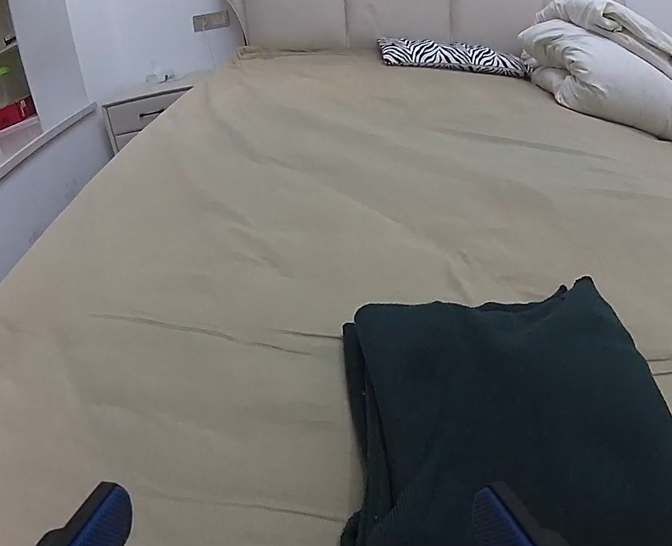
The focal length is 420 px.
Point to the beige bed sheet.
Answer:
(230, 271)

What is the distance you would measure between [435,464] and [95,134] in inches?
85.03

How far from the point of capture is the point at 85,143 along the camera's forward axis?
66.24 inches

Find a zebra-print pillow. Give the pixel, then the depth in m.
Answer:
[455, 56], 1.479 m

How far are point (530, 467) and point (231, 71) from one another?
1.561m

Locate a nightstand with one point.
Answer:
(142, 109)

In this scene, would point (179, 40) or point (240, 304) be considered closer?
point (240, 304)

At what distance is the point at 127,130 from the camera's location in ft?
6.071

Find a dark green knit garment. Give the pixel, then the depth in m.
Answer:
[516, 455], 0.220 m

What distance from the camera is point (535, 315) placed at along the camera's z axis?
32.8cm

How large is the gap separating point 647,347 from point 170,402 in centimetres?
44.1

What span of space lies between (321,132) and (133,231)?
15.74 inches

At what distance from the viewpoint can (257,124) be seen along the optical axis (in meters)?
0.789

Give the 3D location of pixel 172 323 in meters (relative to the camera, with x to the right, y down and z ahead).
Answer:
(-0.141, 0.040, 0.339)

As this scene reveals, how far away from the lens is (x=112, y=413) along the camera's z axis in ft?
0.860

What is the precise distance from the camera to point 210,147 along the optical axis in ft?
2.303

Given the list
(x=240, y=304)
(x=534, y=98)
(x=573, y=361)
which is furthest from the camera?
(x=534, y=98)

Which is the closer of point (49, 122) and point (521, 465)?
point (521, 465)

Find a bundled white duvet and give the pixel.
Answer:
[624, 69]

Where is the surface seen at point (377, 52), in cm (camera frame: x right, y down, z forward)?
(20.3, -101.5, 170.9)

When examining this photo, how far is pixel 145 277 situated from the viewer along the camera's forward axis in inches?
15.56

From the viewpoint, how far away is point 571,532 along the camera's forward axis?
0.177 m
